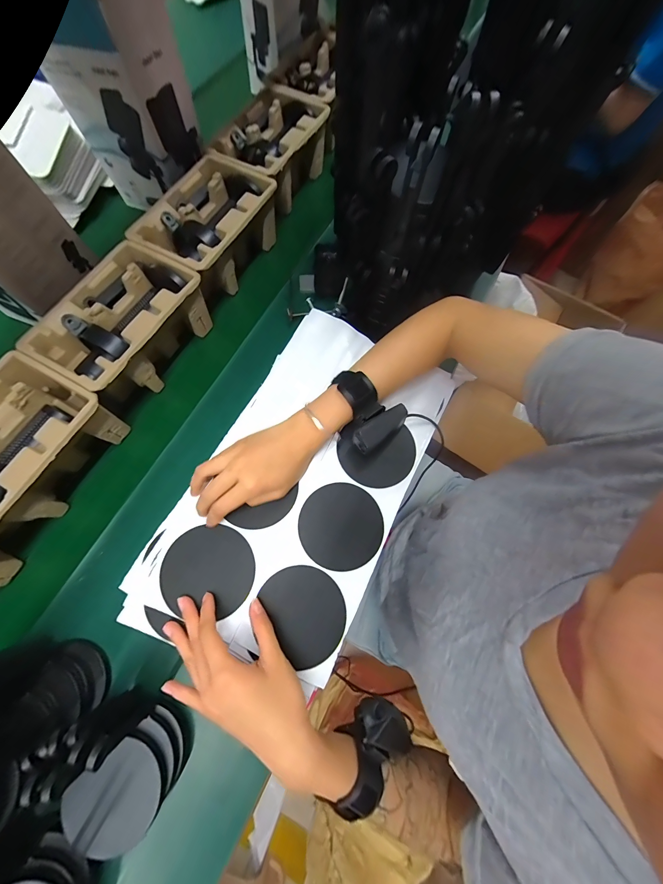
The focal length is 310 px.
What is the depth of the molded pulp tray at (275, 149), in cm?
61.6
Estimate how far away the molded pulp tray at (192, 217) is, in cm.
55.0
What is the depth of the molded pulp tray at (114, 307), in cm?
48.5
